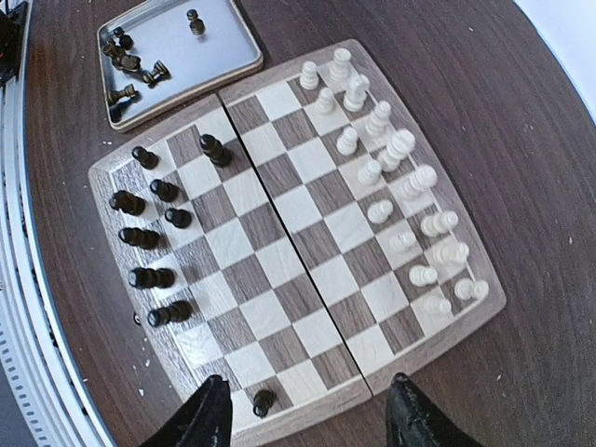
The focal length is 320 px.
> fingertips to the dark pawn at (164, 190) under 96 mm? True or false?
false
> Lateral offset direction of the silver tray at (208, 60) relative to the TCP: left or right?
left
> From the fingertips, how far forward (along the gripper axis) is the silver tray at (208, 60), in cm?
27.0 cm
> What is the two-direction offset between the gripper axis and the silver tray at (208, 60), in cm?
10.1 cm to the left / 12.3 cm up
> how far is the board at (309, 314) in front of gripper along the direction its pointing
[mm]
121 mm
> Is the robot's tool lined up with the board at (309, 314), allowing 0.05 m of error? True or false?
false
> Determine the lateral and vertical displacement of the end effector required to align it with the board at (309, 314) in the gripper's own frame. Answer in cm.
0.3 cm to the right / 7.0 cm down
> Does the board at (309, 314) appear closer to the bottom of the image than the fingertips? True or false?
false
